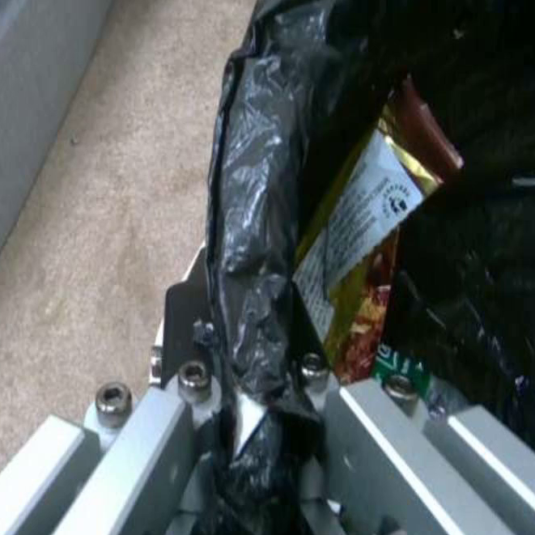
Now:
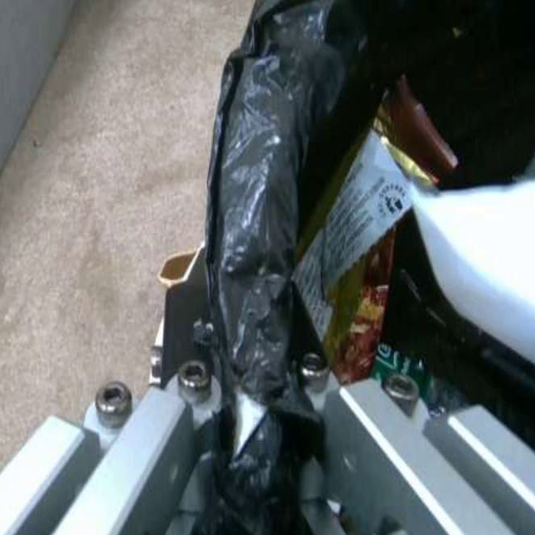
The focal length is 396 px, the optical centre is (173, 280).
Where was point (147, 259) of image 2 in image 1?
[184, 257]
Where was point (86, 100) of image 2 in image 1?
[122, 100]
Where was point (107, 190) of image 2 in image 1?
[143, 189]
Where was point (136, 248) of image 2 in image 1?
[172, 246]
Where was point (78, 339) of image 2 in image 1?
[117, 333]
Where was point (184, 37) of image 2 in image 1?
[219, 37]
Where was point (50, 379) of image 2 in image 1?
[89, 371]
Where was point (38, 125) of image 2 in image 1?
[75, 124]
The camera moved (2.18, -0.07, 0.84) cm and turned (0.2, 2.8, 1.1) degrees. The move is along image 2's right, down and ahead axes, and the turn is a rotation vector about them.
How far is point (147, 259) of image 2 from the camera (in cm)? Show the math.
In image 1: (184, 257)
Lens distortion: small
Corrected for the turn = (184, 257) rotated by (-0.2, -2.8, -1.1) degrees = (164, 258)
Shift in x = 164 - 147 = 17 px
Pixels from centre = 164 - 173 = -9 px
Depth = (focal length · move right - pixels from centre · move ahead) / shift = (396 · 2.18 - (-9) · 0.84) / 17 = (863.28 - (-7.56)) / 17 = 870.84 / 17 = 51.2 cm
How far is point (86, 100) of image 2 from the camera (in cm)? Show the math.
In image 1: (122, 100)
Lens distortion: small, but non-square pixels can throw off triangulation
Depth by eye ≈ 66.0 cm
